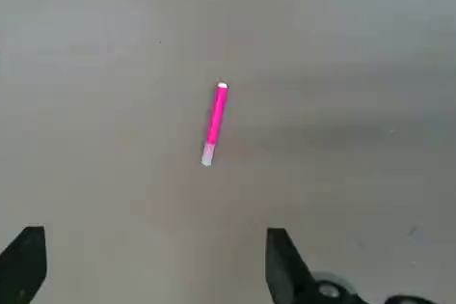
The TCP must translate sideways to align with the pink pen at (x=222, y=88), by 6.8 cm right.
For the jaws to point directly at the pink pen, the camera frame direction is up.
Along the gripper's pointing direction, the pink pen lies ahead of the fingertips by 42.7 cm.
